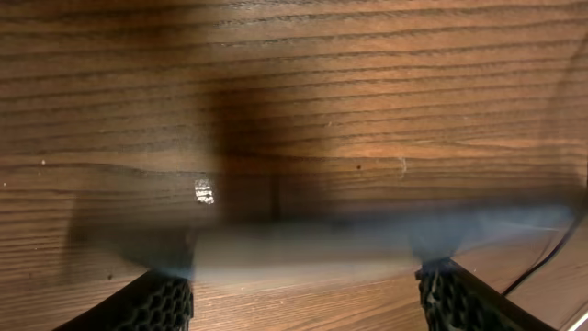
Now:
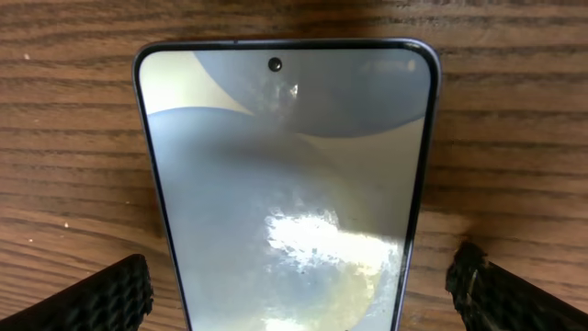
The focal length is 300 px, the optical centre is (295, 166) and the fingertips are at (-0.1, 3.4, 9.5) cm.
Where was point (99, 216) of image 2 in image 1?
[75, 148]
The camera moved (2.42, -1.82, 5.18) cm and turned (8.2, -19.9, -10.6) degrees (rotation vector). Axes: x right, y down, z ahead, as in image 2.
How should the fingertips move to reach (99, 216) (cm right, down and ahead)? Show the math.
Match in image 1: (75, 148)
Lens distortion: small
Corrected for the turn = (75, 148) rotated by (-8.2, 19.9, 10.6) degrees = (209, 166)
Parallax in x = 209 − 99 = 110 px
Pixels from centre = 209 − 295 = -86 px
Depth = (focal length × move right − pixels from centre × move ahead) / parallax = (300 × 2.42 − (-86) × 5.18) / 110 = (726 − (-445.48)) / 110 = 1171.48 / 110 = 10.6 cm
Right of the camera = (x − centre x) × depth / focal length = (99 − 295) × 10.6 / 300 = -6.9 cm
Down from the camera = (y − centre y) × depth / focal length = (216 − 166) × 10.6 / 300 = 1.8 cm
From the fingertips = (right, down, depth) − fingertips = (-6.9, 1.8, 10.6) − (-0.1, 3.4, 9.5) = (-6.8, -1.6, 1.1) cm
Between the fingers? no
